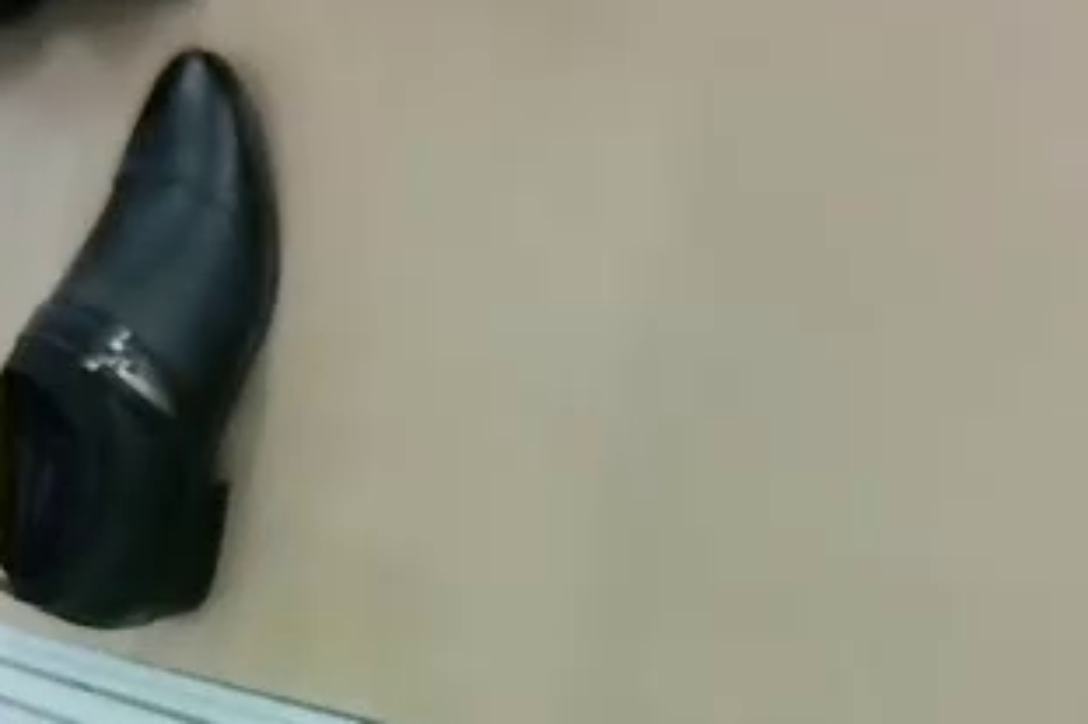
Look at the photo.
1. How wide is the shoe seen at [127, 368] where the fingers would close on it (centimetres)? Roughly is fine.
About 10 cm, judging by the image.
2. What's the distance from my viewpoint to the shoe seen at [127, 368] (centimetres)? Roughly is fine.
Roughly 53 cm from the viewpoint.
